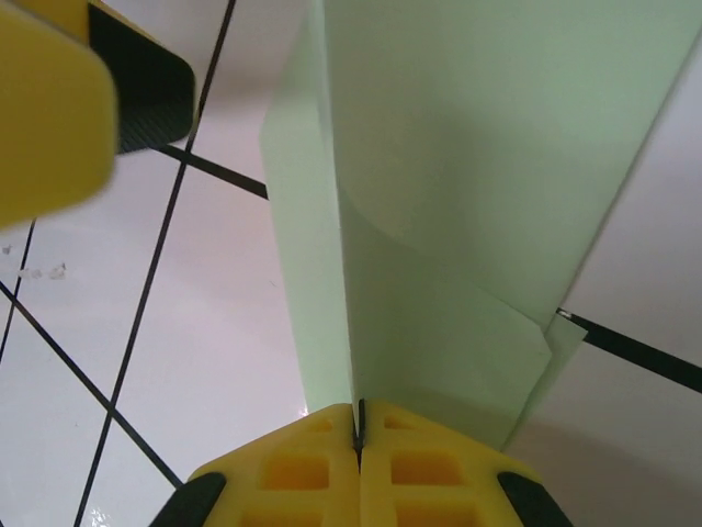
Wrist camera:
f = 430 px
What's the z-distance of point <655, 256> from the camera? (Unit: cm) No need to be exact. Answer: 8 cm
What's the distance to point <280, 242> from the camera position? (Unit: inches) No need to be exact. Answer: 5 in
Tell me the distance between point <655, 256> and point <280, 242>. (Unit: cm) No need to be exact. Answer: 9 cm
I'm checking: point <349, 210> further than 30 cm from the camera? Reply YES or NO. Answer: NO
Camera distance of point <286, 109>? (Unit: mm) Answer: 126 mm
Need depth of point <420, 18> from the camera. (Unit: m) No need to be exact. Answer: 0.10 m
